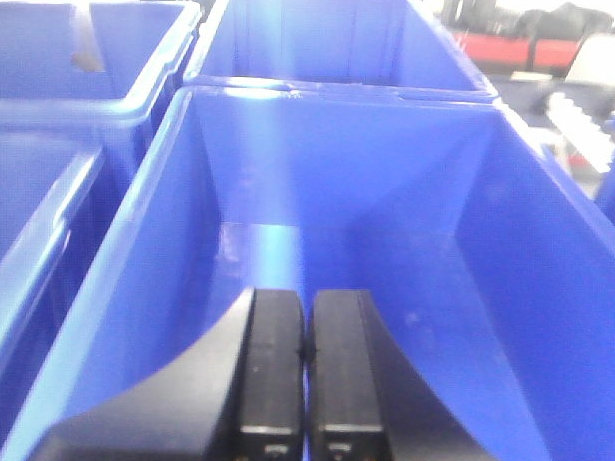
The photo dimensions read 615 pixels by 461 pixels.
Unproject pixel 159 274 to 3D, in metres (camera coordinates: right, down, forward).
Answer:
(-0.113, 0.034, 0.378)

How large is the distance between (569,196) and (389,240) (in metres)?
0.231

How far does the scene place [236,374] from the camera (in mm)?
85

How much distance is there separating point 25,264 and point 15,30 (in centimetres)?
53.4

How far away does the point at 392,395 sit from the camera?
8.1 cm

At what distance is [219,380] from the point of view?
0.265 ft

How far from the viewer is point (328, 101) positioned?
0.512 m

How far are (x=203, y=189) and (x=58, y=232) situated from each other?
23.4 cm

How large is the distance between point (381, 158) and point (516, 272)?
182mm

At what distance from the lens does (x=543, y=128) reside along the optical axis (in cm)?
102.0

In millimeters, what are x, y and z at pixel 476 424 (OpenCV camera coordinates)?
(137, 158, 417)

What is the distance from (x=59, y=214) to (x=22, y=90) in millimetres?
484

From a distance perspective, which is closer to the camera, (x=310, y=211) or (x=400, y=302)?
(x=400, y=302)

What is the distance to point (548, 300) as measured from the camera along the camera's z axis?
1.361 ft

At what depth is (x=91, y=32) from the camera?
626 mm

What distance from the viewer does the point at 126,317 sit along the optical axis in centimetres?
30.2

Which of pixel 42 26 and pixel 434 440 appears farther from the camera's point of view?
pixel 42 26

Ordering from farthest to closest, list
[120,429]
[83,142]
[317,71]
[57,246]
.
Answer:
[317,71]
[83,142]
[57,246]
[120,429]

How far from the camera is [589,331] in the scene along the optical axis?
0.365 meters

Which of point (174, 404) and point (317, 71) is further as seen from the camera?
point (317, 71)

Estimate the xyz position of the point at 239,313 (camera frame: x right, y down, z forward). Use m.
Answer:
(-0.015, 0.018, 0.107)

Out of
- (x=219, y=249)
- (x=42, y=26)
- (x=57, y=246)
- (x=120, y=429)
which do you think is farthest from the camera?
(x=42, y=26)
